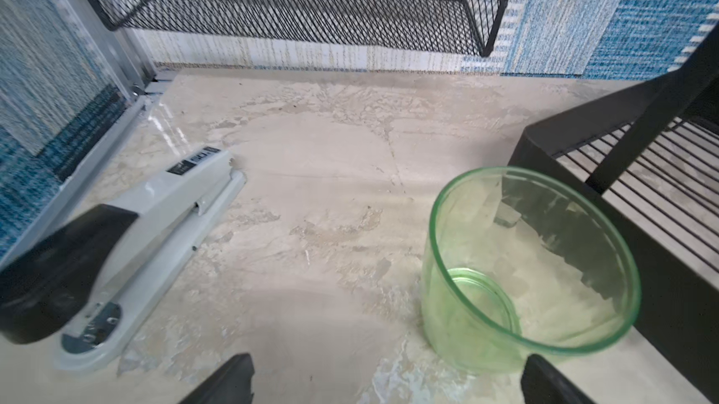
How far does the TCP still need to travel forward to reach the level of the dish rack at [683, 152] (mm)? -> 229
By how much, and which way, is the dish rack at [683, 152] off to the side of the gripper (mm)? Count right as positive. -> 312
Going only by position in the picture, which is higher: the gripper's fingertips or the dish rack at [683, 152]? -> the dish rack at [683, 152]
